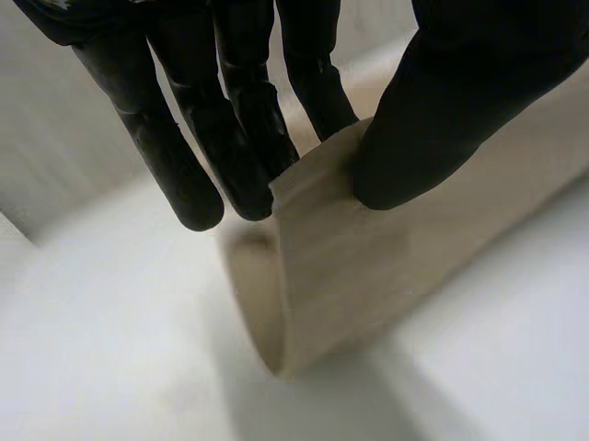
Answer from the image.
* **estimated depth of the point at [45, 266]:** 524mm
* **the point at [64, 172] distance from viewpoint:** 652mm
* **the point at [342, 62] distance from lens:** 760mm
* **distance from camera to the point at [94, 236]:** 544mm
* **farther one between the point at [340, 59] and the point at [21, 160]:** the point at [340, 59]
